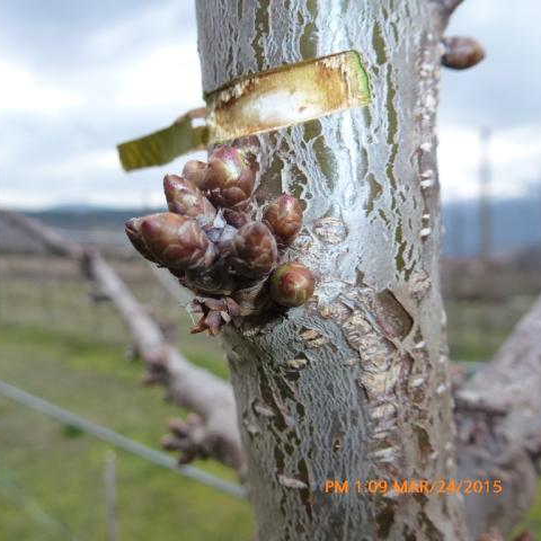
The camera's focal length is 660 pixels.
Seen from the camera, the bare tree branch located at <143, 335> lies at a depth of 31 centimetres.
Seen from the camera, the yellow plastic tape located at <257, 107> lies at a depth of 14 centimetres.
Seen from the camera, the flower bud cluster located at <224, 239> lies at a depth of 13 centimetres.
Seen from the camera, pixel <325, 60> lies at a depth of 13 centimetres.
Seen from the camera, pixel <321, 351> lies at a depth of 14 centimetres.
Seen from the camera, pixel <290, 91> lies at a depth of 14 centimetres.
